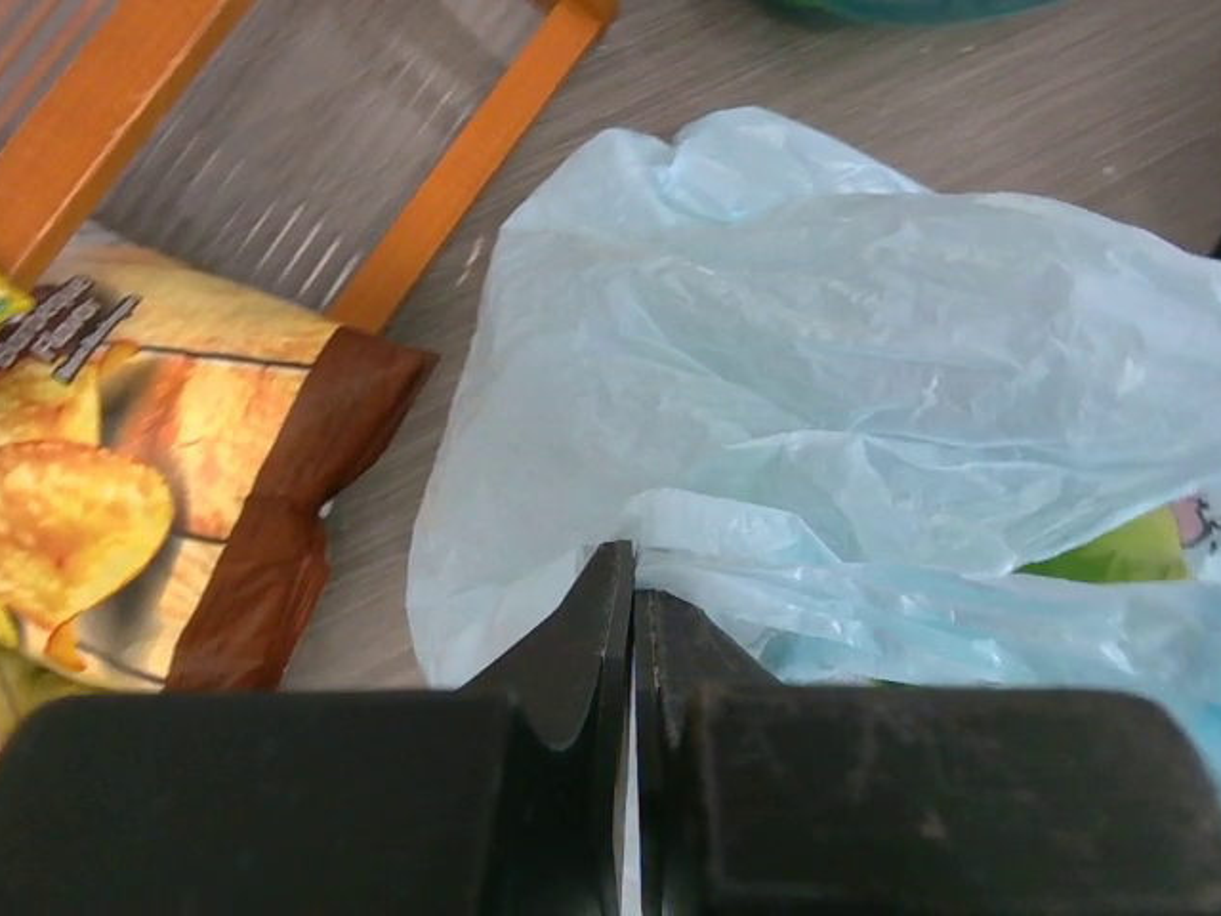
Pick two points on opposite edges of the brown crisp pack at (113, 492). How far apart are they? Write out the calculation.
Physical size ~ 14.2 cm
Opposite edges: (35, 657), (216, 278)
Apparent size = sqrt((216 - 35)**2 + (657 - 278)**2) = 420 px
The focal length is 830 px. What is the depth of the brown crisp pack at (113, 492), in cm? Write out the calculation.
Distance from the camera = focal length * physical size / apparent size = 830 * 14.2 / 420 = 28.1 cm
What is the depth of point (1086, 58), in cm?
39.9
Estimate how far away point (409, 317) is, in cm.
35.6
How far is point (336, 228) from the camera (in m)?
0.34
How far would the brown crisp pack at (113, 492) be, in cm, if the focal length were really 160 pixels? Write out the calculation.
Distance from the camera = focal length * physical size / apparent size = 160 * 14.2 / 420 = 5.4 cm
